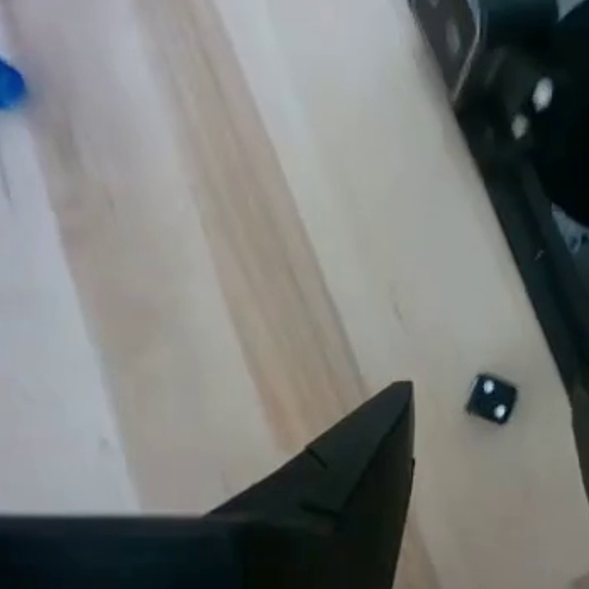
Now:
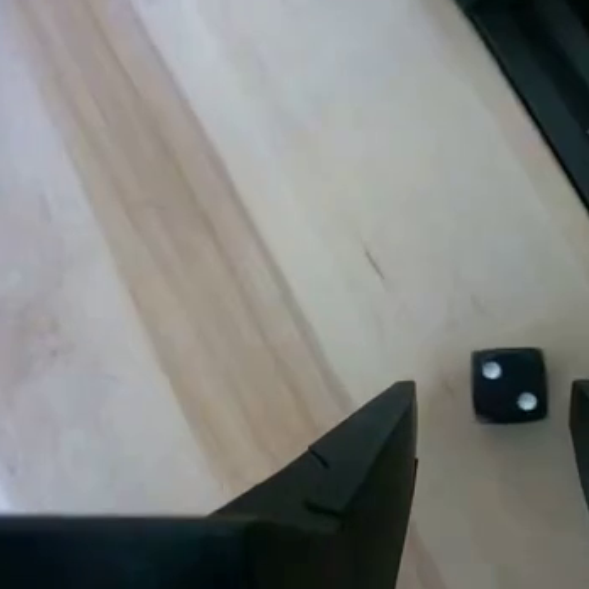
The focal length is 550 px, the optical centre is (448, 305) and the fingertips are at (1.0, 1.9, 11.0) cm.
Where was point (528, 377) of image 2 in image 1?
[505, 395]
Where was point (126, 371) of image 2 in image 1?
[220, 364]
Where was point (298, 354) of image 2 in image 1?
[340, 362]
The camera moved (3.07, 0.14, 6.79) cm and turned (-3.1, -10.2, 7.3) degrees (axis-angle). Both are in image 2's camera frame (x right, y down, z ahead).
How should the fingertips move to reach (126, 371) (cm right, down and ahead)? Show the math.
Same point in image 1: (220, 364)
Lens distortion: small
Without the rotation = (220, 364) rotated by (3.1, 10.2, -7.3) degrees = (335, 352)
Shift in x = 335 - 126 = 209 px
Pixels from centre = 335 - 448 = -113 px
Depth = (focal length * move right - pixels from centre * move ahead) / shift = (550 * 3.07 - (-113) * 6.79) / 209 = (1688.5 - (-767.27)) / 209 = 2455.77 / 209 = 11.8 cm
Right of the camera = (x - centre x) * depth / focal length = (126 - 448) * 11.8 / 550 = -6.9 cm
Down from the camera = (y - centre y) * depth / focal length = (371 - 305) * 11.8 / 550 = 1.4 cm
From the fingertips = (right, down, depth) - fingertips = (-6.9, 1.4, 11.8) - (1.0, 1.9, 11.0) = (-7.9, -0.5, 0.8) cm
Between the fingers? no
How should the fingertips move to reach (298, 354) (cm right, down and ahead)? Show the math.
Same point in image 1: (340, 362)
Lens distortion: small
Without the rotation = (340, 362) rotated by (3.1, 10.2, -7.3) degrees = (445, 338)
Shift in x = 445 - 298 = 147 px
Pixels from centre = 445 - 448 = -3 px
Depth = (focal length * move right - pixels from centre * move ahead) / shift = (550 * 3.07 - (-3) * 6.79) / 147 = (1688.5 - (-20.37)) / 147 = 1708.87 / 147 = 11.6 cm
Right of the camera = (x - centre x) * depth / focal length = (298 - 448) * 11.6 / 550 = -3.2 cm
Down from the camera = (y - centre y) * depth / focal length = (354 - 305) * 11.6 / 550 = 1.0 cm
From the fingertips = (right, down, depth) - fingertips = (-3.2, 1.0, 11.6) - (1.0, 1.9, 11.0) = (-4.2, -0.9, 0.6) cm
Between the fingers? maybe
